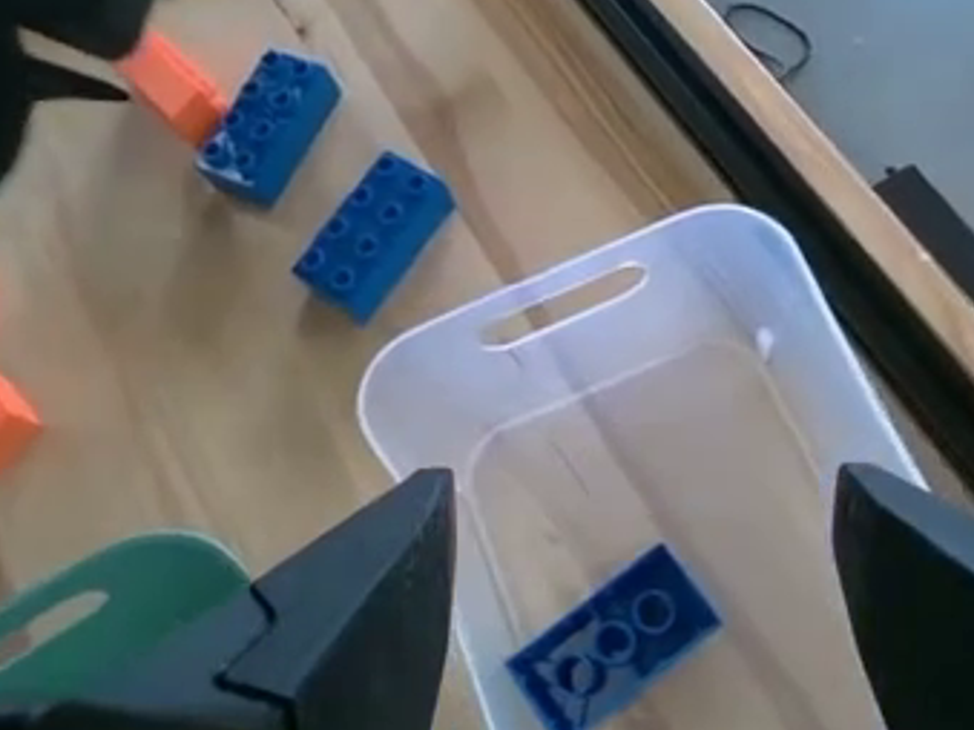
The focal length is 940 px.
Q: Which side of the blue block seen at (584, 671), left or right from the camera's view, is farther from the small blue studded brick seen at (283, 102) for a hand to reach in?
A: Right.
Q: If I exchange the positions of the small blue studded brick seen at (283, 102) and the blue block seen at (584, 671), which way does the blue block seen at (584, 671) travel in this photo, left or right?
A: Left.
